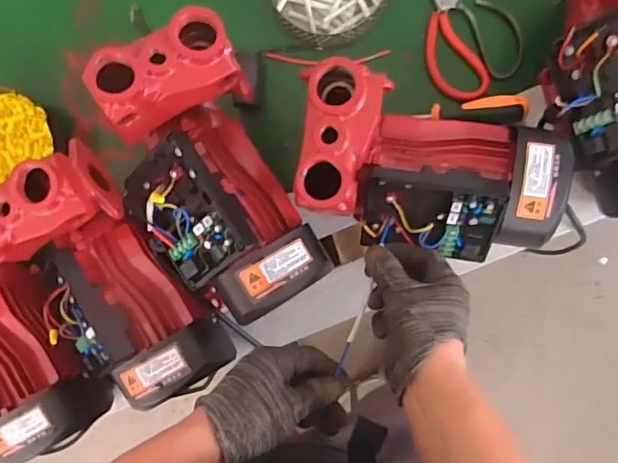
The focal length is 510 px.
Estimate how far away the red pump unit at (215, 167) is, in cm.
44.7
